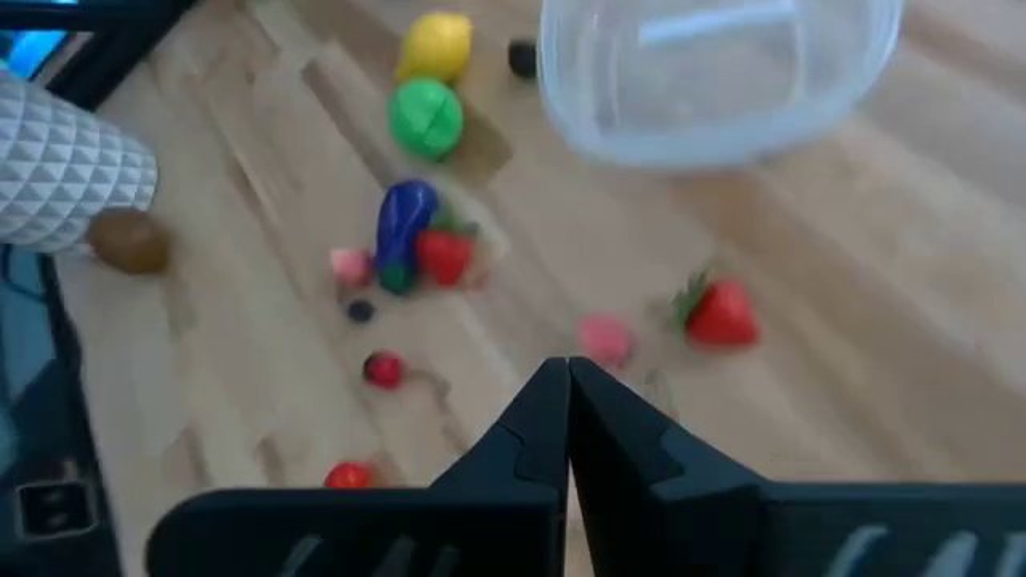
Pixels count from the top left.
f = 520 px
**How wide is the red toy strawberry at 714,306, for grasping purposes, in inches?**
approx. 1.3 in

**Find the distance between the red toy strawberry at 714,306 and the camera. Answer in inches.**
approx. 9.3 in

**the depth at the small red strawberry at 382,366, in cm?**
approx. 31.3 cm

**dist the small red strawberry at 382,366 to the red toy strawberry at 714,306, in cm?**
approx. 19.2 cm

